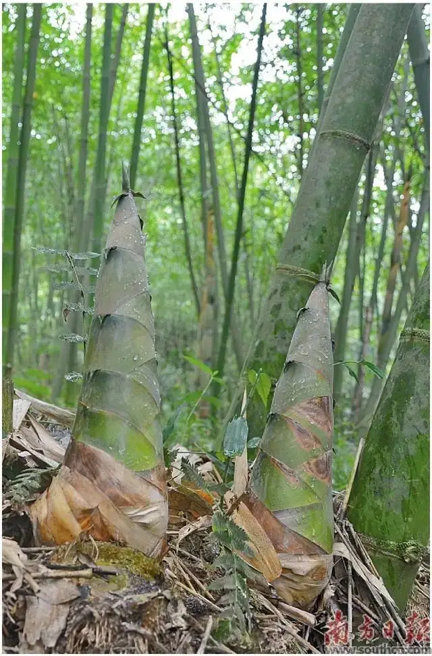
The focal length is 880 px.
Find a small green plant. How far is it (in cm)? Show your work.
Position in the image: (231, 578)
Endpoints: (223, 512), (239, 642)
Apparent span = √((239 − 223)² + (642 − 512)²) = 131 px
Actual span ≈ 12.4 cm
Depth = focal length × actual span ÷ apparent span = 880 × 12.4 ÷ 131 = 83.3 cm
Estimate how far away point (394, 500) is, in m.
0.96
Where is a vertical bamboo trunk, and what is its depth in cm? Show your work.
Position in the image: (329, 183)
Endpoints: (251, 435), (389, 7)
Apparent span = √((389 − 251)² + (435 − 7)²) = 450 px
Actual span ≈ 57.6 cm
Depth = focal length × actual span ÷ apparent span = 880 × 57.6 ÷ 450 = 112.6 cm
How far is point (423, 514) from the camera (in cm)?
95.8
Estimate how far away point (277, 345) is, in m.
1.14
